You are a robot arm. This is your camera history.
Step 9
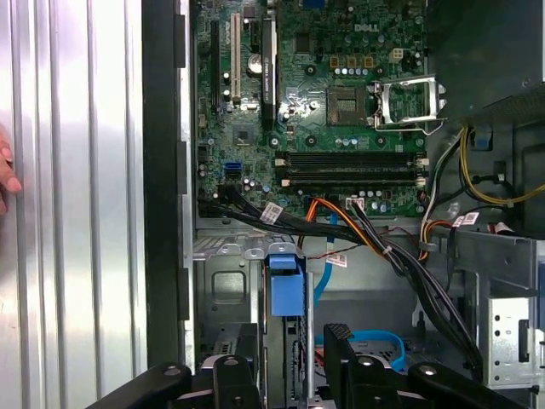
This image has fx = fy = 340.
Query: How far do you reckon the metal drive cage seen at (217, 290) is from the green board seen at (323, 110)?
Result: Looks like 0.226 m.
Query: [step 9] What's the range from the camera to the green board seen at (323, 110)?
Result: Roughly 0.361 m from the viewpoint.
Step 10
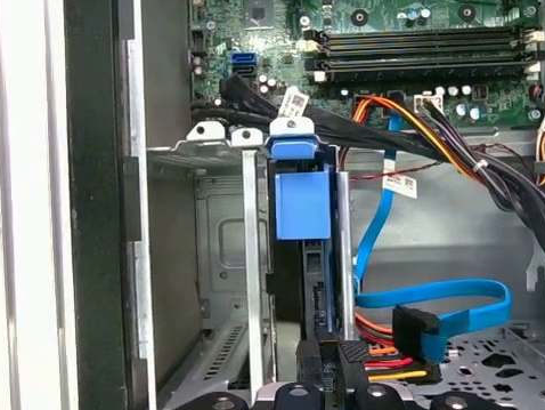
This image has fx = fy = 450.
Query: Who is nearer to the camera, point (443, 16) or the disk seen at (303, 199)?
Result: The disk seen at (303, 199) is closer.
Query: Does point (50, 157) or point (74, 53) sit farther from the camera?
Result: Probably point (50, 157).
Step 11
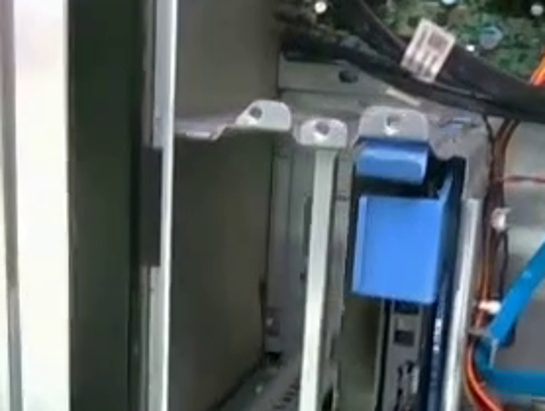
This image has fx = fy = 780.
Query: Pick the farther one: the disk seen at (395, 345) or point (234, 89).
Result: Point (234, 89), by depth.
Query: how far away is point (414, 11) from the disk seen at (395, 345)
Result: Around 0.167 m, point to point.
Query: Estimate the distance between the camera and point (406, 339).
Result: The depth is 0.207 m.
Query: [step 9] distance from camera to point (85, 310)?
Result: Estimated at 0.370 m.
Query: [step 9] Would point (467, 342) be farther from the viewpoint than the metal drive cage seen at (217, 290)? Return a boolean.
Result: False
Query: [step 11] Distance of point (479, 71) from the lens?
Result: Depth: 0.254 m.
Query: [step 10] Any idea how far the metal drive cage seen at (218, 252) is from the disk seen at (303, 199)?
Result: Looks like 0.173 m.
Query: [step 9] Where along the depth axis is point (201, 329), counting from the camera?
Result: It's 0.368 m away.
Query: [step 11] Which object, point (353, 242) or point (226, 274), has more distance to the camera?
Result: Point (226, 274) sits farther back.
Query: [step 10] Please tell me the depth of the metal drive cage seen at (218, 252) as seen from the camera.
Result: Around 0.340 m.
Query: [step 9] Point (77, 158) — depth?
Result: It's roughly 0.368 m from the lens.
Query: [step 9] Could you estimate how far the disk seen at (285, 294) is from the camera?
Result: Close to 0.219 m.
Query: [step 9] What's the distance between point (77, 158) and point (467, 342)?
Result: Straight line: 0.412 m.
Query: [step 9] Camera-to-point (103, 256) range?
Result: Depth: 0.370 m.
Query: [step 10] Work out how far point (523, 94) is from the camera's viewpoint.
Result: Somewhere near 0.302 m.
